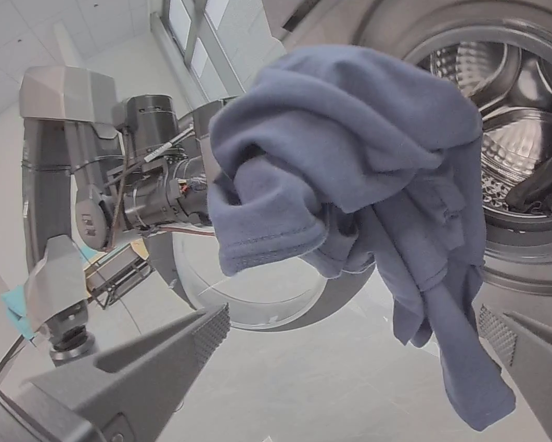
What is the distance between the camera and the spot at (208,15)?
216.1cm

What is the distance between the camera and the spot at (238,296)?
50.0cm

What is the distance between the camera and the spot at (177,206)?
23.4cm

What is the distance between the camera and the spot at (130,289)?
258.4cm

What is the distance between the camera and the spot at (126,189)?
25.8cm

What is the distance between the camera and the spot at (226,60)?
239.5cm

